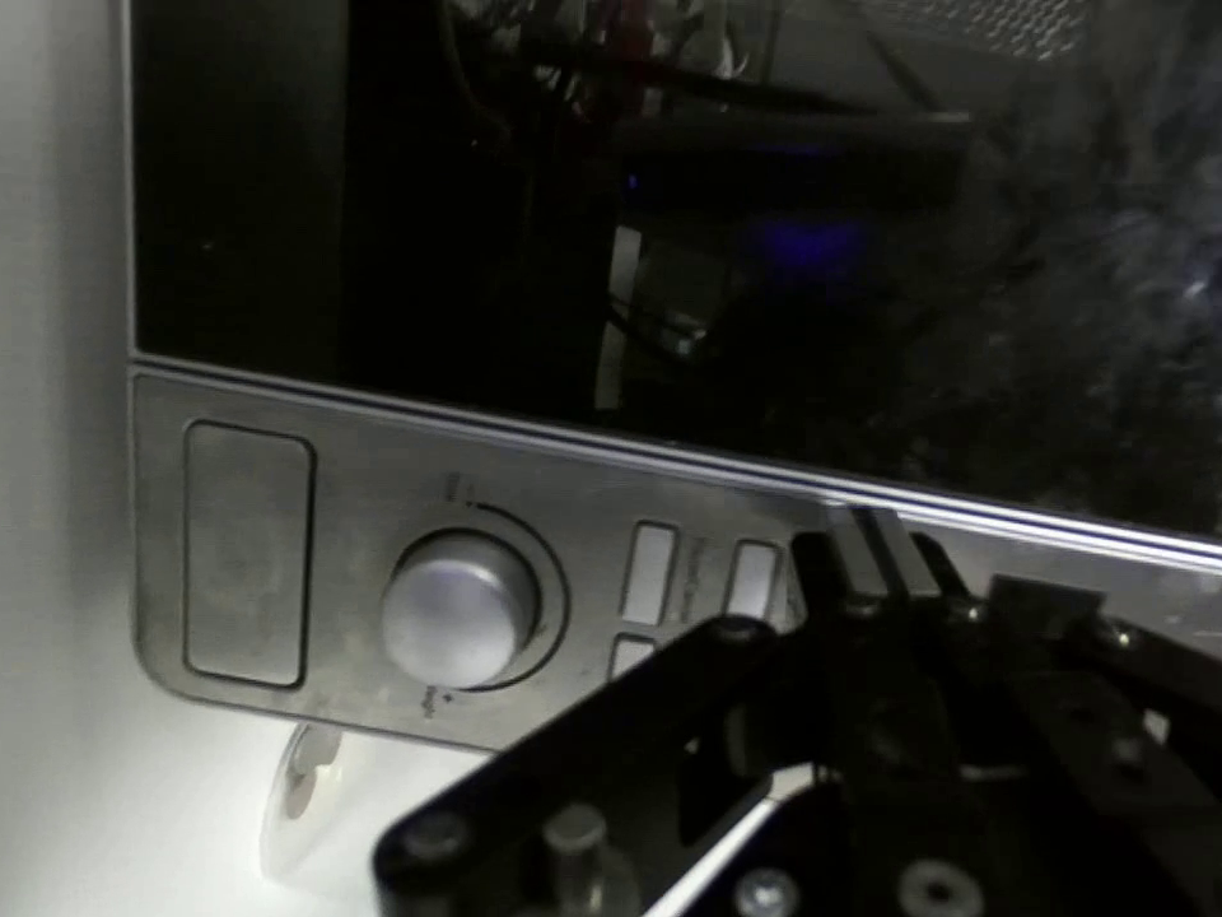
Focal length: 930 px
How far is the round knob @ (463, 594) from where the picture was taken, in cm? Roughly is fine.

About 19 cm.

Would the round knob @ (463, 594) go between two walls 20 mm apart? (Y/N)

N.

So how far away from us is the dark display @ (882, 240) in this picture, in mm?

About 178 mm.

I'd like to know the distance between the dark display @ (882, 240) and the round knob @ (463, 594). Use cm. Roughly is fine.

About 11 cm.

